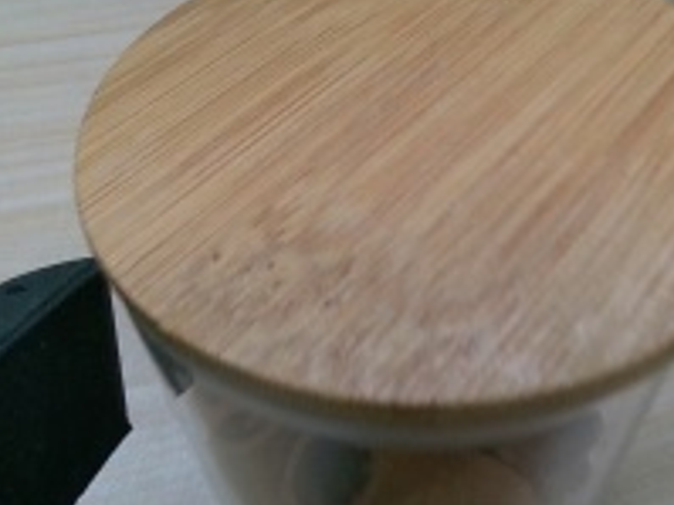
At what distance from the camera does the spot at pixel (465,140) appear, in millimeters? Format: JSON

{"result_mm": 68}

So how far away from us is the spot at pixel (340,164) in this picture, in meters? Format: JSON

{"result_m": 0.067}

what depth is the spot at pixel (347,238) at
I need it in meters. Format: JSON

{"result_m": 0.061}

